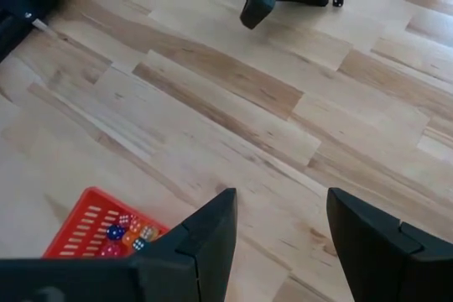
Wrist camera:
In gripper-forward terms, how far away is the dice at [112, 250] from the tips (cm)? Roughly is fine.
Approx. 14 cm
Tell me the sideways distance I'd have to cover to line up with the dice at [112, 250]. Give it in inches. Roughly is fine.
Left by 7 in
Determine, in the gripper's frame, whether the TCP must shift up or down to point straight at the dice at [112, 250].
Down
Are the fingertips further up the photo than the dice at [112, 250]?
Yes
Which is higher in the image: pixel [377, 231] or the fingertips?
The fingertips
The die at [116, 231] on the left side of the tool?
Yes
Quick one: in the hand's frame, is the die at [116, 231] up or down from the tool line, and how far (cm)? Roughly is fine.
Down by 13 cm
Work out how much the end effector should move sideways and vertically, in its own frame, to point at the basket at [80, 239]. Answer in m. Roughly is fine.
Left by 0.20 m, down by 0.13 m
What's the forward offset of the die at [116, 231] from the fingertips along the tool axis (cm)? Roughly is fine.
Approx. 15 cm
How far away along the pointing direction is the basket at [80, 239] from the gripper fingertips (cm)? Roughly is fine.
Approx. 14 cm
